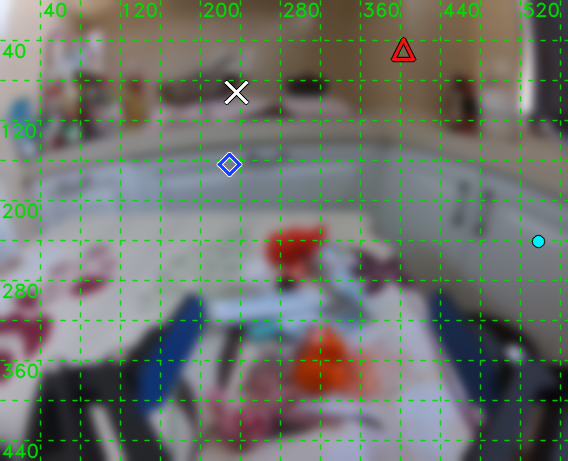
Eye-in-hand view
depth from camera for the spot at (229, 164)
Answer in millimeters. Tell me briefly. The spot at (229, 164) sits 761 millimetres from the camera.
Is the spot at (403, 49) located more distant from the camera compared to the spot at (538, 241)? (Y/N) Y
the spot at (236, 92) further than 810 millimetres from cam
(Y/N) Y
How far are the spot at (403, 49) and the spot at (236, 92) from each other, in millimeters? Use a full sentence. A straight line from the spot at (403, 49) to the spot at (236, 92) would be 766 millimetres long.
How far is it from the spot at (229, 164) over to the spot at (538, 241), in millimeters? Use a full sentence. Measured point to point, the spot at (229, 164) and the spot at (538, 241) are 809 millimetres apart.
